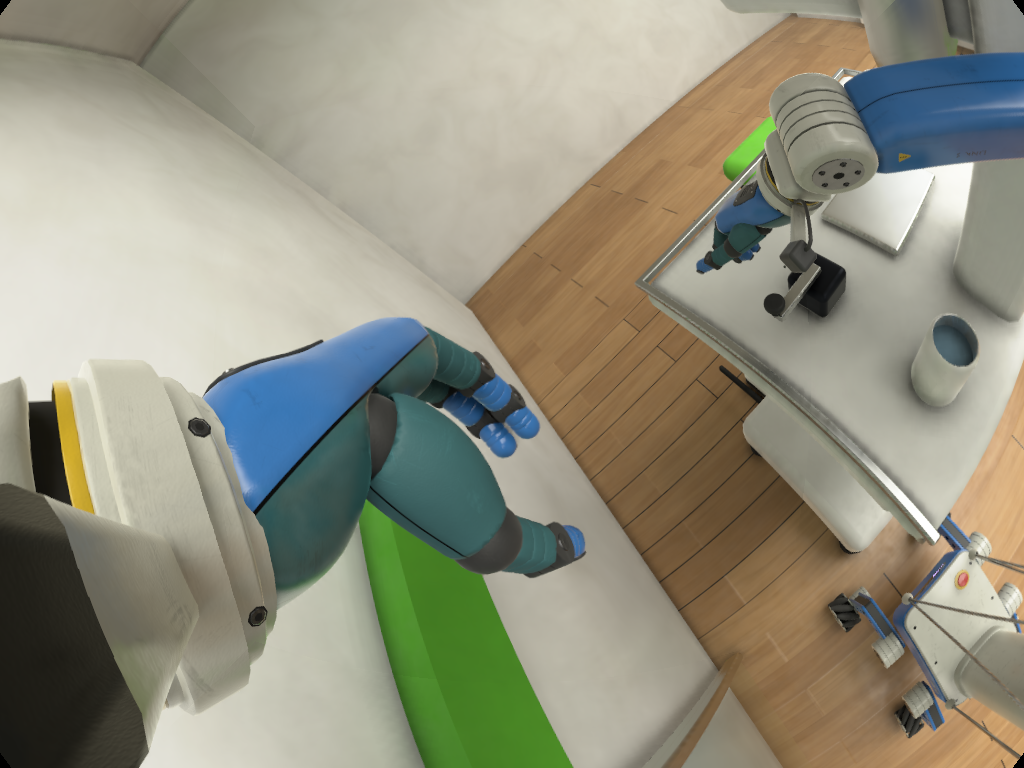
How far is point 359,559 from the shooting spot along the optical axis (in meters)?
0.400

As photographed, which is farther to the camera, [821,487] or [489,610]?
[821,487]

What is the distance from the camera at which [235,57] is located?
1.167 metres

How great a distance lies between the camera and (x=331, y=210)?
1732 mm

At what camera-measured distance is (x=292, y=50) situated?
1307mm

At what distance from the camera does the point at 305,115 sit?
1598 mm

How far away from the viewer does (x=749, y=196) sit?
10.65 inches

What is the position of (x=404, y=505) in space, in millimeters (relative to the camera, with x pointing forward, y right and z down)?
(83, -25, 28)

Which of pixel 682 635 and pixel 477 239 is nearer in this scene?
pixel 682 635

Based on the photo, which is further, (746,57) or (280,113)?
(746,57)

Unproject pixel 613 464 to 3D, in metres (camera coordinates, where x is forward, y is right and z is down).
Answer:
(1.490, 0.414, 0.328)

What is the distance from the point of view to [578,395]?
176.4cm

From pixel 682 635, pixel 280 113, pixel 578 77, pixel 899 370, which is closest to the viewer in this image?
pixel 899 370

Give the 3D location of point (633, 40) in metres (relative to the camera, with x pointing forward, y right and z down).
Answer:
(1.910, 0.905, -2.560)

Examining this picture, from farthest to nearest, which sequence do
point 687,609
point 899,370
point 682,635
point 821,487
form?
point 687,609, point 682,635, point 821,487, point 899,370

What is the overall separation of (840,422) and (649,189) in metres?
2.210

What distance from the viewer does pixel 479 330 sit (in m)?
2.310

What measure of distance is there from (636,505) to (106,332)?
1.541 metres

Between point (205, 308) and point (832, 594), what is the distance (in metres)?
1.701

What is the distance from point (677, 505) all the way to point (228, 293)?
4.765ft

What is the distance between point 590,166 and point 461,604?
289.1cm

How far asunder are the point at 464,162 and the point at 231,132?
1.464 meters

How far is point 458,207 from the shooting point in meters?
2.342
